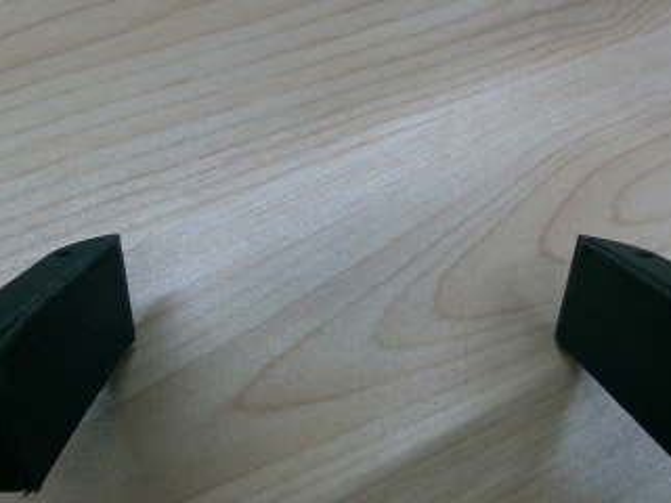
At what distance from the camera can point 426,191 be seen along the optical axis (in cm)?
11.7

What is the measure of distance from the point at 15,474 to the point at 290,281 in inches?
2.41

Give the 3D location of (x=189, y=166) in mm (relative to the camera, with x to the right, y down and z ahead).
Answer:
(-38, -22, 115)

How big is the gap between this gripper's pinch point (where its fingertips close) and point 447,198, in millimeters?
32

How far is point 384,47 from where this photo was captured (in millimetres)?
137

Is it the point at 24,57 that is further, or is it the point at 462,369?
the point at 24,57

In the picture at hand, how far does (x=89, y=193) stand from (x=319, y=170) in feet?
0.192

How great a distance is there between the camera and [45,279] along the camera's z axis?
0.066 meters

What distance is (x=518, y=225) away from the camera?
0.376 ft

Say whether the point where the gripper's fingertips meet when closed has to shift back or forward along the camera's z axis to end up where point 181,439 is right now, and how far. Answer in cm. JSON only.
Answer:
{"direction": "back", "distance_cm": 2.5}

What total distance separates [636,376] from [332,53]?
0.362 ft

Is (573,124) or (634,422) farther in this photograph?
(573,124)

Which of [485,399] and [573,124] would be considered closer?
[485,399]

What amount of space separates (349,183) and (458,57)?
5.6 centimetres

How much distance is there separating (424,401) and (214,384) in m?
0.044

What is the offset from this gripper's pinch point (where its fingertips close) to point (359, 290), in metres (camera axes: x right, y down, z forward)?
(0.002, 0.002, -0.008)

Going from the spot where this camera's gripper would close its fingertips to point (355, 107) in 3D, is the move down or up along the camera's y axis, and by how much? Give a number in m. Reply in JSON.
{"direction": "up", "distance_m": 0.046}

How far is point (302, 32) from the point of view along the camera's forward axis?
0.138 meters

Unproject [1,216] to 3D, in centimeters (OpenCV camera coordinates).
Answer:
(-8.2, -0.8, 10.5)

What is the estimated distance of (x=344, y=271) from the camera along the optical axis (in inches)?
4.18

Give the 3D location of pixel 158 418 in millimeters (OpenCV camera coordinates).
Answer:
(-36, 34, 90)

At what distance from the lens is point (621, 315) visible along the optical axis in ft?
0.252

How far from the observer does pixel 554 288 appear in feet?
0.355

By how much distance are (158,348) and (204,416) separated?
18 mm

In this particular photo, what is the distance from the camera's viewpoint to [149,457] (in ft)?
0.283
